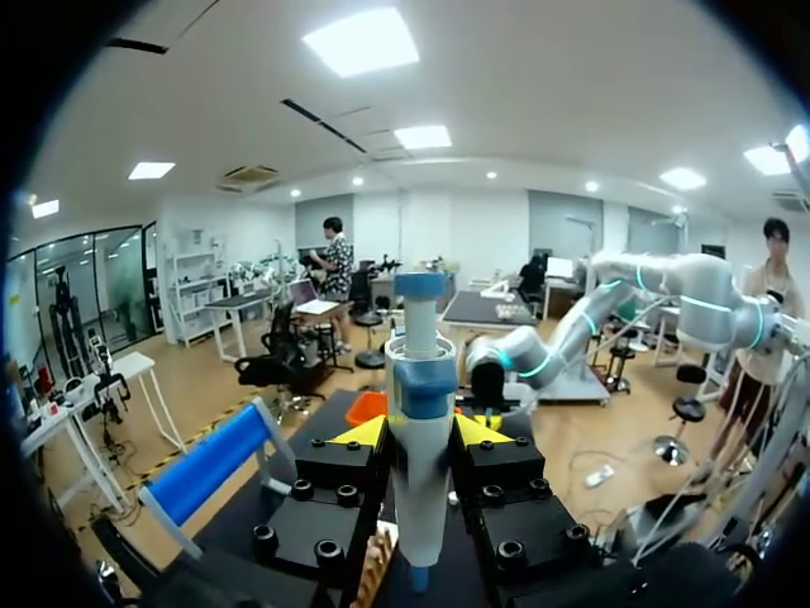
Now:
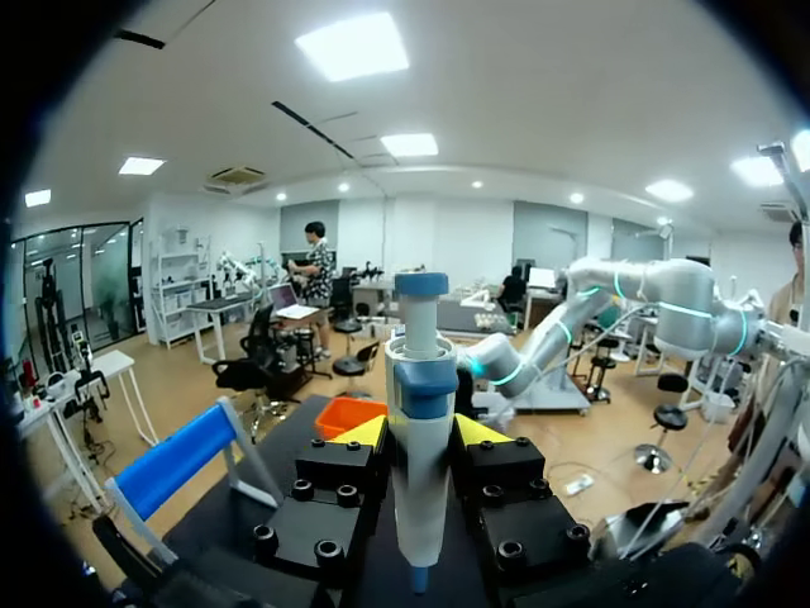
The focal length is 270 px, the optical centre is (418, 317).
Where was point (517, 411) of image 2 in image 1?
[539, 402]
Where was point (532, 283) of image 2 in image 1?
[550, 272]
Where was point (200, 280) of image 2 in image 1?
[217, 279]
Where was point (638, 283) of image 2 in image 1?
[660, 276]
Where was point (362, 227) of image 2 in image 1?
[378, 220]
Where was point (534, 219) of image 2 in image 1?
[550, 209]
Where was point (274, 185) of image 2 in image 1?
[287, 182]
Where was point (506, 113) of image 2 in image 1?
[519, 103]
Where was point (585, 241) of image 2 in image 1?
[601, 230]
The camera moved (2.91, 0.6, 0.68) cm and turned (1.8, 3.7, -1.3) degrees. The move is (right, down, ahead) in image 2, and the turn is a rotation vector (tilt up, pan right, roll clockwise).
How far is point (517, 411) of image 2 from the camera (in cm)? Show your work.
Same point in image 1: (539, 402)
Lens distortion: too large to triangulate
Depth by eye: about 216.4 cm
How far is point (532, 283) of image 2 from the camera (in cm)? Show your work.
Same point in image 1: (550, 272)
Lens distortion: too large to triangulate
Depth by eye: about 491.6 cm
